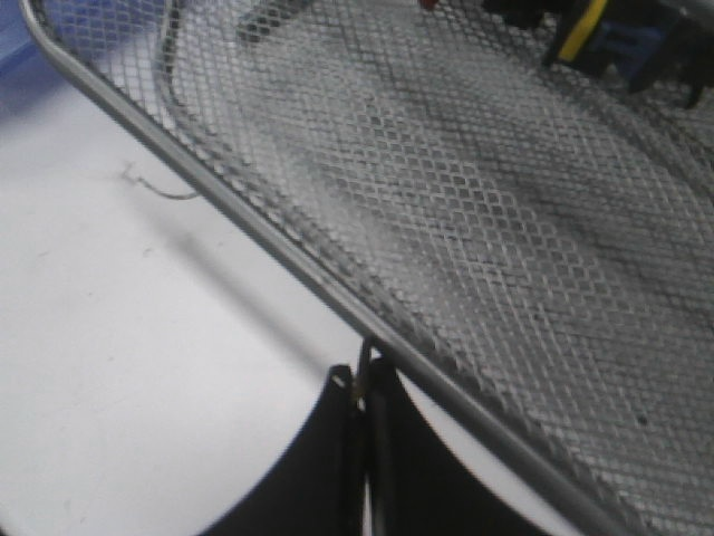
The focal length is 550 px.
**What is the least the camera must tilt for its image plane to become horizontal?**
20°

